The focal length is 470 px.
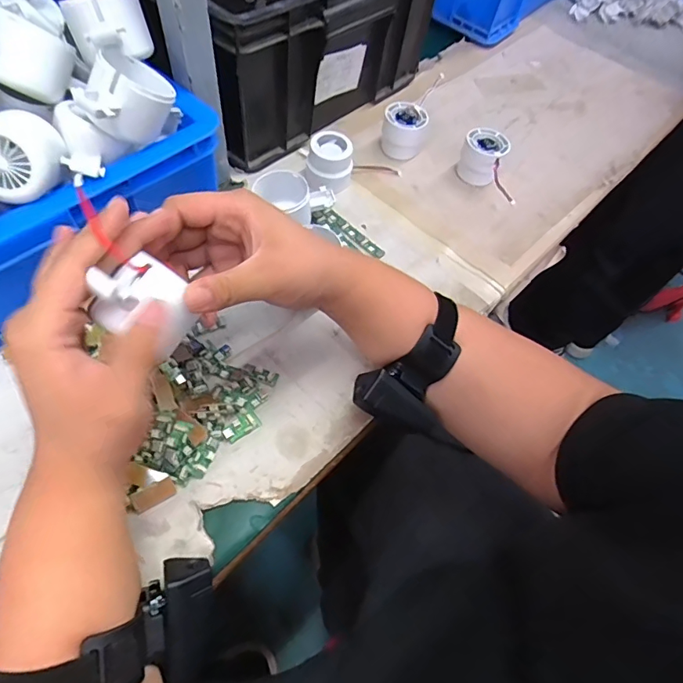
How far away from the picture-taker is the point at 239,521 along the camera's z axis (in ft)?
1.20

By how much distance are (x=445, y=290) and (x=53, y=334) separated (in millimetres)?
370

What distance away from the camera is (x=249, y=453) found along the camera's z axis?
1.281ft

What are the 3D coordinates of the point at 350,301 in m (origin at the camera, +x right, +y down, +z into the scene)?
(0.007, -0.030, 0.356)

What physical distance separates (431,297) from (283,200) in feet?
0.69

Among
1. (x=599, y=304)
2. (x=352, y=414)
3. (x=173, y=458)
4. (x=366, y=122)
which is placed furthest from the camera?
(x=599, y=304)

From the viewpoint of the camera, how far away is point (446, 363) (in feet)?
1.25

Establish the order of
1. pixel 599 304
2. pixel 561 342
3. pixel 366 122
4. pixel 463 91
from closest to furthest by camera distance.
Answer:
pixel 366 122, pixel 463 91, pixel 599 304, pixel 561 342

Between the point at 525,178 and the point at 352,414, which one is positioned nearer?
the point at 352,414

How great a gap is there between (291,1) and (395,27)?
0.20 m

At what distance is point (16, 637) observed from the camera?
0.799ft

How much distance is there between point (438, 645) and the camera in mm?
370

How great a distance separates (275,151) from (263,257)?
31.2 cm

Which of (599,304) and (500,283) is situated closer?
(500,283)

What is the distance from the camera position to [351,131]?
2.049 feet

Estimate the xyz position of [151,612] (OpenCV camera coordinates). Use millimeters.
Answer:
(-118, 168, 293)

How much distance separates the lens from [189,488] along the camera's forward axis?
374 millimetres

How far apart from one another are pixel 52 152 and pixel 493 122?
1.817ft

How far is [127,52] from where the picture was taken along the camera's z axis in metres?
0.38

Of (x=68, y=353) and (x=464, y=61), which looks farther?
(x=464, y=61)

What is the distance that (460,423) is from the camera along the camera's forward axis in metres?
0.41

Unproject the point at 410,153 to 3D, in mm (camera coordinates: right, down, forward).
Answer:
(88, -238, 600)

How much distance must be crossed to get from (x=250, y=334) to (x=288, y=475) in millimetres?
139
